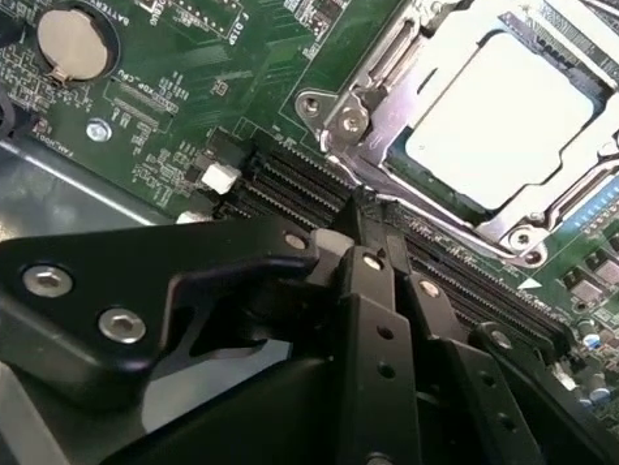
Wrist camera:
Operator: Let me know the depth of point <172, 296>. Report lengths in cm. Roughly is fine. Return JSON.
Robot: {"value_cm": 8}
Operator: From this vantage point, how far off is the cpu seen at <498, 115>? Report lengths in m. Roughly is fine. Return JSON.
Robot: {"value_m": 0.15}
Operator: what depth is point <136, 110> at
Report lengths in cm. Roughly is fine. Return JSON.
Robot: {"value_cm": 17}
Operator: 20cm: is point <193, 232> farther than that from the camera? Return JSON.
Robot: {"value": false}
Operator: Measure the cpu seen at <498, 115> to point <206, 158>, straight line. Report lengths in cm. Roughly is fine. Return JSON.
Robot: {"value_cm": 9}
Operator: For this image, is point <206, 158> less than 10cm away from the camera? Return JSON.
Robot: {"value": false}
